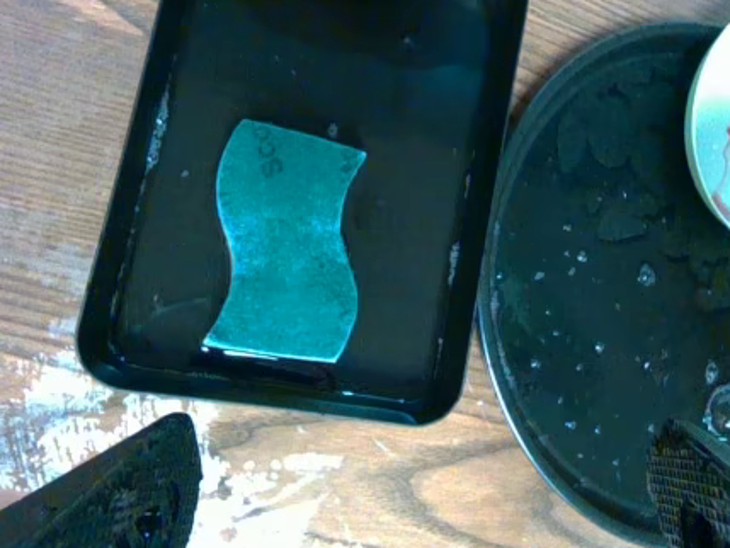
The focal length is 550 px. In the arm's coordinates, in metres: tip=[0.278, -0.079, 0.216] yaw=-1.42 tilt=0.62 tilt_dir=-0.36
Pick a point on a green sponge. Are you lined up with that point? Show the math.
Green sponge: pixel (288, 317)
Where the gripper would land if lowered vertically: (294, 341)
Gap right in the image ≈ -0.004 m
Gap up in the image ≈ 0.013 m
Image right, in the arm's axes = (cos(yaw), sin(yaw)) = (cos(-1.42), sin(-1.42)) = (0.150, -0.989)
Image up, in the arm's axes = (-sin(yaw), cos(yaw)) = (0.989, 0.150)
Move = gap right × image right + gap up × image up = -0.004 × (0.150, -0.989) + 0.013 × (0.989, 0.150) = (0.012, 0.006) m
Goal = tip + move = (0.278, -0.079) + (0.012, 0.006) = (0.290, -0.073) m
Distance to move = √(0.012² + 0.006²) = 0.013 m
Lined up (within 0.02 m)? 0.013 < 0.02, so yes
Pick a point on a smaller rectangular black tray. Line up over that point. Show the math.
Smaller rectangular black tray: pixel (341, 39)
Where the gripper would land if lowered vertically: (294, 341)
Gap right in the image ≈ 0.022 m
Gap up in the image ≈ 0.175 m
Image right, in the arm's axes = (cos(yaw), sin(yaw)) = (cos(-1.42), sin(-1.42)) = (0.150, -0.989)
Image up, in the arm's axes = (-sin(yaw), cos(yaw)) = (0.989, 0.150)
Move = gap right × image right + gap up × image up = 0.022 × (0.150, -0.989) + 0.175 × (0.989, 0.150) = (0.176, 0.004) m
Goal = tip + move = (0.278, -0.079) + (0.176, 0.004) = (0.454, -0.075) m
Distance to move = √(0.176² + 0.004²) = 0.176 m
Lined up before the move (within 0.02 m)? 0.176 ≥ 0.02, so no
